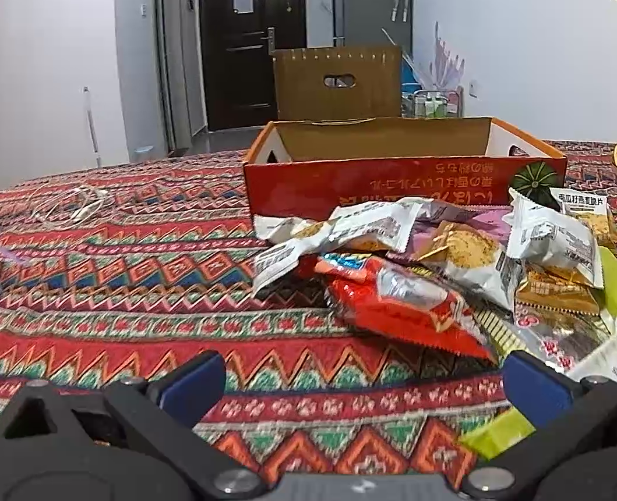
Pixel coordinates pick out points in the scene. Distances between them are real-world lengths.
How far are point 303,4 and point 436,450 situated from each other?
4.705m

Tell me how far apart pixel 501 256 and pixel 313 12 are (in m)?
4.574

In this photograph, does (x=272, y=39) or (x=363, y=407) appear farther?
(x=272, y=39)

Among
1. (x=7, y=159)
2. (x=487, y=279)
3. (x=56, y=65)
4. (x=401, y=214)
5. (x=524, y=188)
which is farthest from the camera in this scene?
(x=7, y=159)

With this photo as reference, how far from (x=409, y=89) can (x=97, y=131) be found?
196.5 centimetres

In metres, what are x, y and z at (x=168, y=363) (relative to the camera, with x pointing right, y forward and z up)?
(-0.088, 0.256, -0.069)

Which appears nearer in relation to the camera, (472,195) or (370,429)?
(370,429)

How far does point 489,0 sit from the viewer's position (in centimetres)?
146.5

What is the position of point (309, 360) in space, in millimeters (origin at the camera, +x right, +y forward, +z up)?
(0, 252, -65)

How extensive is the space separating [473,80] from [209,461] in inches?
79.71

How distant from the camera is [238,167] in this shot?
64.1 centimetres

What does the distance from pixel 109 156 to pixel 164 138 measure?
2.669ft

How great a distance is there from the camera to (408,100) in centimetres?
205.4

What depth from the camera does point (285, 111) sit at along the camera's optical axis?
4.007 feet

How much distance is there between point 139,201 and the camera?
524mm

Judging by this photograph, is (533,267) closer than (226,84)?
Yes

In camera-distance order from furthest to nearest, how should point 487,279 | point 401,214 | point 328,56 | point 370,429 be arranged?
1. point 328,56
2. point 401,214
3. point 487,279
4. point 370,429

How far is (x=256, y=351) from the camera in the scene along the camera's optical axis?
26.2cm

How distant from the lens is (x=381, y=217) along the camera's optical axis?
330mm

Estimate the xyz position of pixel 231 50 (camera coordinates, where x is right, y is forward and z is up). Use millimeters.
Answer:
(-867, 4255, 2111)

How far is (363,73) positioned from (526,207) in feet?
3.421

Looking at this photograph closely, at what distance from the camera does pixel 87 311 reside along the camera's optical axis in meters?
0.311

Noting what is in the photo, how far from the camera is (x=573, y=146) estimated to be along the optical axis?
0.677 metres
